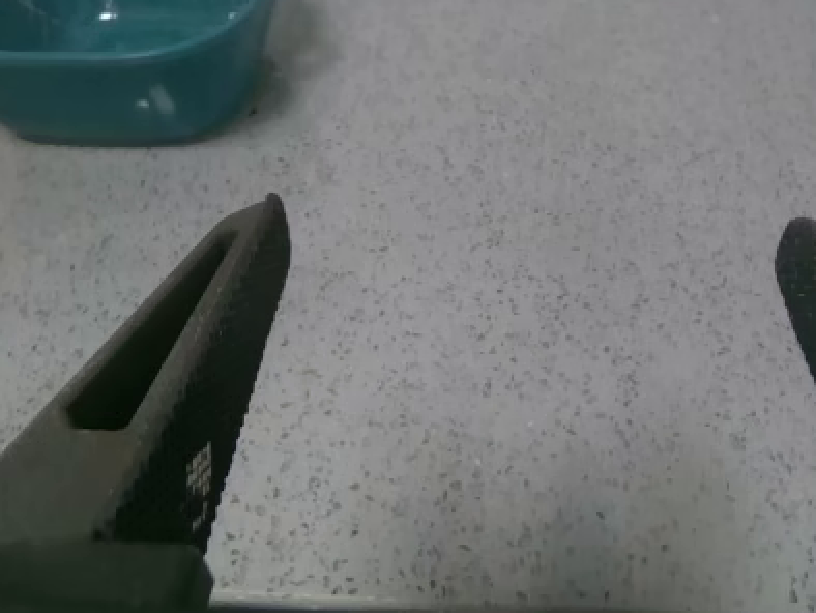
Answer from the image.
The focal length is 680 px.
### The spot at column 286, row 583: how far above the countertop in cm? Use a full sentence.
The spot at column 286, row 583 is 0.0 cm above the countertop.

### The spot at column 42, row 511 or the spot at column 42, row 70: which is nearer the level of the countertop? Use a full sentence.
Of the spot at column 42, row 511 and the spot at column 42, row 70, the spot at column 42, row 70 is lower.

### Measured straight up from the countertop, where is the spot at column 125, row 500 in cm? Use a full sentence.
Measured up from the countertop, the spot at column 125, row 500 is at 19.7 cm.

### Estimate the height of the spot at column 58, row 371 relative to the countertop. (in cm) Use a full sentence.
Relative to the countertop, the height of the spot at column 58, row 371 is 0.0 cm.

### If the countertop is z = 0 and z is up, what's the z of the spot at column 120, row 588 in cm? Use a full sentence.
Relative to the countertop, the height of the spot at column 120, row 588 is 20.1 cm.

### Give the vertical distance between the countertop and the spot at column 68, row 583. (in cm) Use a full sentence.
Relative to the countertop, the height of the spot at column 68, row 583 is 20.0 cm.

